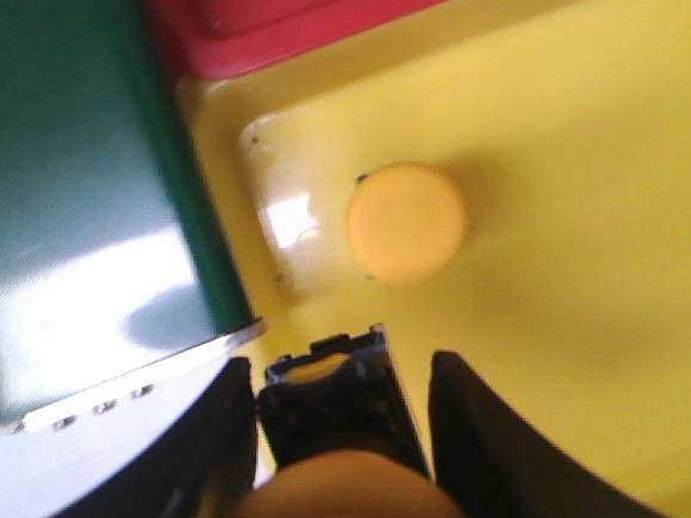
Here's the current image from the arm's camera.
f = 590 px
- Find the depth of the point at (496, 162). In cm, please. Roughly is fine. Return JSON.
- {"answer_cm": 26}
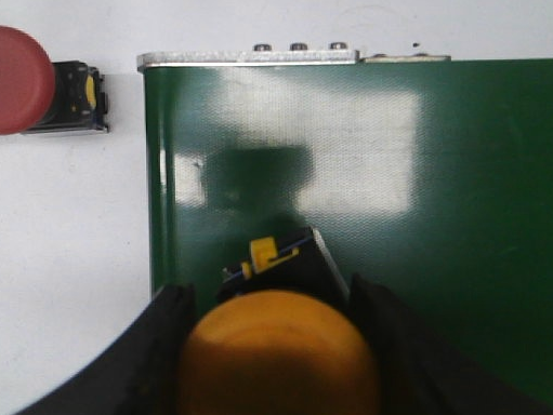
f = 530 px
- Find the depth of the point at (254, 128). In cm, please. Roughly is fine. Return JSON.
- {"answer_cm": 19}
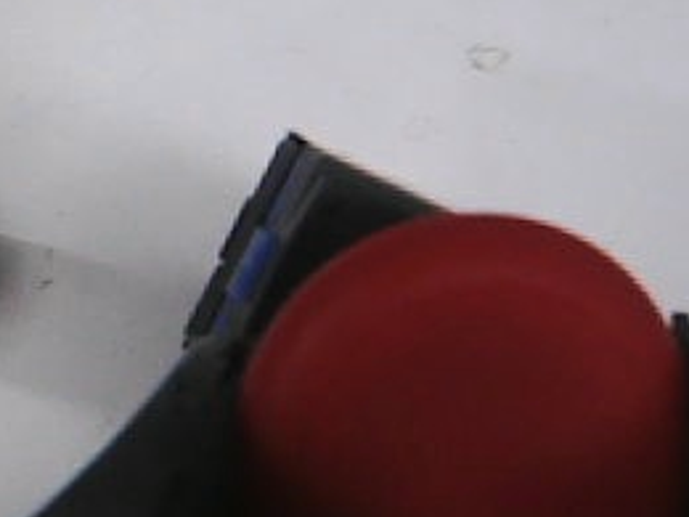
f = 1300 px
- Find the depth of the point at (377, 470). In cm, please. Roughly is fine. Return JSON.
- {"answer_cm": 11}
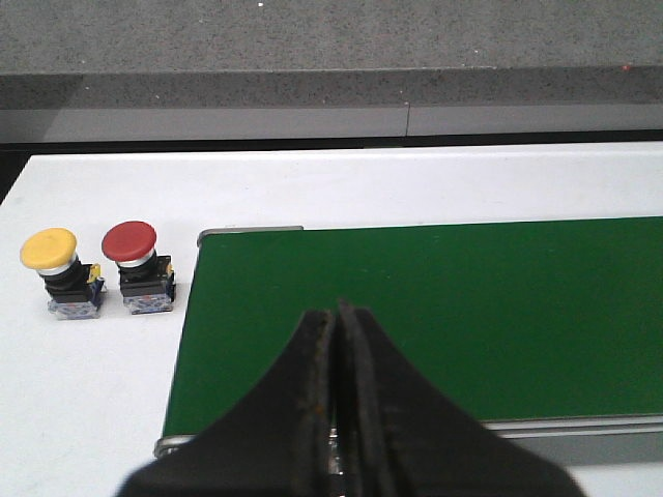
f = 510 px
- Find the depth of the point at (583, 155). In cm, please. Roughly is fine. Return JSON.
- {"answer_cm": 54}
